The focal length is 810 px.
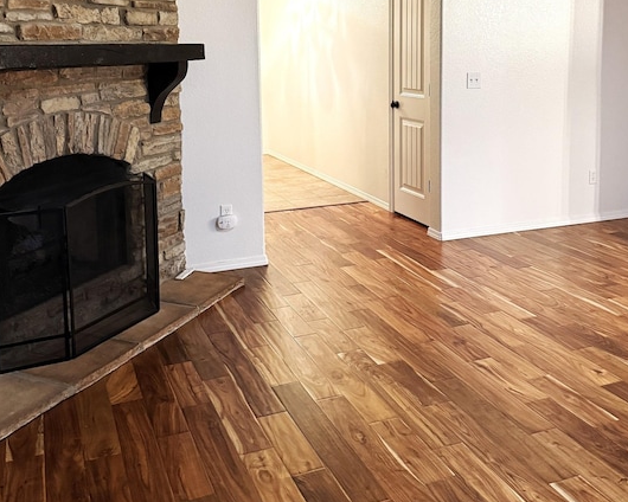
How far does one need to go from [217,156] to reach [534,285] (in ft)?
6.47

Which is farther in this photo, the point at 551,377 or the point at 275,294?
the point at 275,294

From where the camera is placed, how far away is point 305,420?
9.68 ft

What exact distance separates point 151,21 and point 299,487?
103 inches

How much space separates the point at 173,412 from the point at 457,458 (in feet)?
3.51

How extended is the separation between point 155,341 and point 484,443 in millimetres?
1644

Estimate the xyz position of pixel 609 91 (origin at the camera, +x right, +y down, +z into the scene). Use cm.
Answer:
(216, -117, 587)

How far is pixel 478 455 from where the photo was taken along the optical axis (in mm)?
2676

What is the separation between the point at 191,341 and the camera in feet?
12.3

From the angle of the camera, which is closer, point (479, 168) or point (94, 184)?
point (94, 184)

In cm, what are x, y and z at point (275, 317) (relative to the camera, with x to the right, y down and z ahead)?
(-19, 34, 406)

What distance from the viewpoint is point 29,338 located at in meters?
3.33

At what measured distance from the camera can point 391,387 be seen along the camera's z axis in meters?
3.21

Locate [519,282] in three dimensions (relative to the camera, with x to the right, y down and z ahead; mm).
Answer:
(1171, 179, 4586)

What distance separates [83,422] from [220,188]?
2119 millimetres

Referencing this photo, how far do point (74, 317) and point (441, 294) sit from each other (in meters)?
1.96

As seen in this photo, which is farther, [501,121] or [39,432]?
[501,121]

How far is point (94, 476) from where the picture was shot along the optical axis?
2580 mm

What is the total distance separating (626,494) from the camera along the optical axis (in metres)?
2.42

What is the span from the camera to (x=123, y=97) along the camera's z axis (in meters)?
3.98

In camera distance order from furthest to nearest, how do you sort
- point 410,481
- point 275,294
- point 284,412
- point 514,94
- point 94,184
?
point 514,94 > point 275,294 > point 94,184 > point 284,412 > point 410,481

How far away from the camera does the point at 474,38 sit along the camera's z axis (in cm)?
532

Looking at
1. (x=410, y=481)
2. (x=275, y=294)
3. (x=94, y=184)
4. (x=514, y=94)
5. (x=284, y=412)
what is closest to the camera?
(x=410, y=481)
